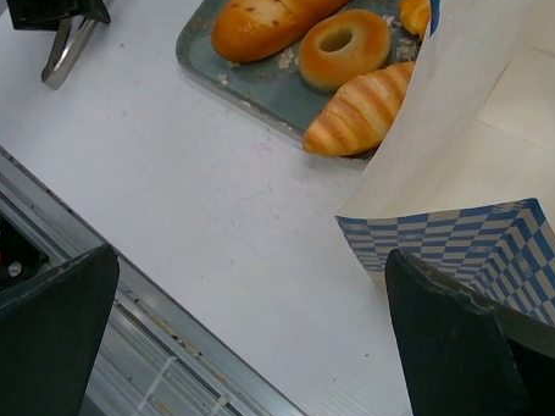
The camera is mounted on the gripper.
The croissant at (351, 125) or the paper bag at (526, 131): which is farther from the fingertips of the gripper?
The paper bag
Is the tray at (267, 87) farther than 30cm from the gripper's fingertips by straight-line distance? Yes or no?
Yes
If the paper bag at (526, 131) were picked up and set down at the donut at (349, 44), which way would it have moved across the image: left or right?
Left
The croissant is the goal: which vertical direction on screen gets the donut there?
Down
